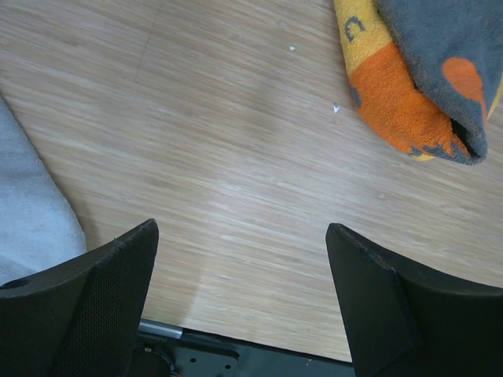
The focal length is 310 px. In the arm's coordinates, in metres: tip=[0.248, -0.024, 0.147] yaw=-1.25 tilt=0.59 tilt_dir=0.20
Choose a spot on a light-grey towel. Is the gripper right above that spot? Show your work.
Light-grey towel: at (31, 213)
Spot straight below the gripper: (234, 167)
Gap right in the picture ≈ -0.168 m
Gap up in the picture ≈ -0.031 m
Picture right, in the arm's axes = (cos(yaw), sin(yaw)) = (cos(-1.25), sin(-1.25)) = (0.315, -0.949)
Picture up, in the arm's axes = (-sin(yaw), cos(yaw)) = (0.949, 0.315)
Move = gap right × picture right + gap up × picture up = -0.168 × (0.315, -0.949) + (-0.031) × (0.949, 0.315) = (-0.082, 0.150) m
New position = tip + move = (0.248, -0.024) + (-0.082, 0.150) = (0.166, 0.126) m
Distance to move = √((-0.082)² + 0.150²) = 0.171 m
Lined up (within 0.02 m)? 0.171 ≥ 0.02, so no
